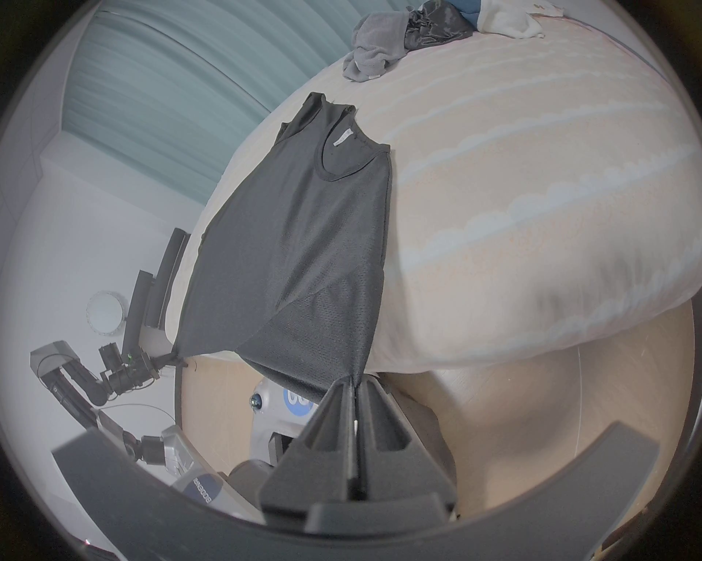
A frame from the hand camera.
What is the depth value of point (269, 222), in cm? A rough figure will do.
It's 26 cm away.

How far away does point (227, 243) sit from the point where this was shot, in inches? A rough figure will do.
Around 13 in.

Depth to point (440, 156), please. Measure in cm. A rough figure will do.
Point (440, 156) sits about 13 cm away.

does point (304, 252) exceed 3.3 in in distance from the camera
Yes

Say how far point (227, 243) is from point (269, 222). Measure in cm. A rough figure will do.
It's about 16 cm.

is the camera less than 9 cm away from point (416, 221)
No

